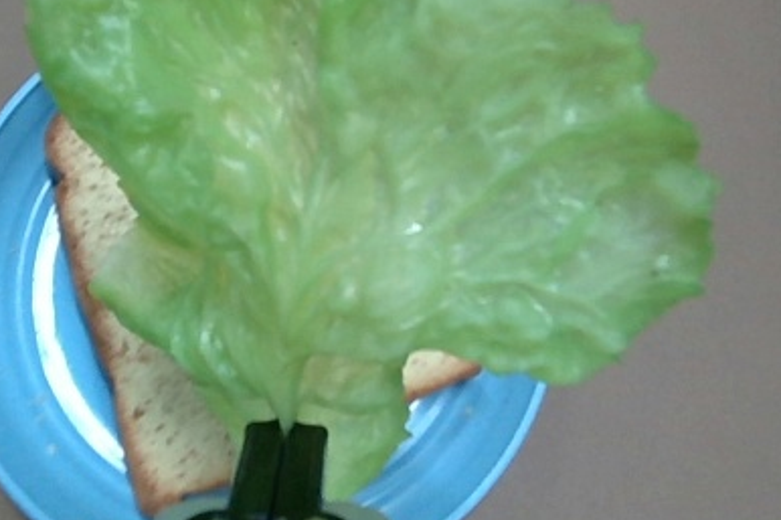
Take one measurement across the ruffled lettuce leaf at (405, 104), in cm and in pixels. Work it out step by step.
Actual size ≈ 10.5 cm
Edges: (118, 247), (603, 6)
Apparent size = sqrt((603 - 118)^2 + (247 - 6)^2) = 542 px
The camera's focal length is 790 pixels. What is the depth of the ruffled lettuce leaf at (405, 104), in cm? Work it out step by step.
Distance = focal length * actual size / apparent size = 790 * 10.5 / 542 = 15.3 cm
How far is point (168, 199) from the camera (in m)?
0.144
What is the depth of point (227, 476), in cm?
23.3
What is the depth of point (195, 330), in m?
0.146
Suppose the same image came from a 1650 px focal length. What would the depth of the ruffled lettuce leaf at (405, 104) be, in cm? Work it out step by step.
Distance = focal length * actual size / apparent size = 1650 * 10.5 / 542 = 32.0 cm
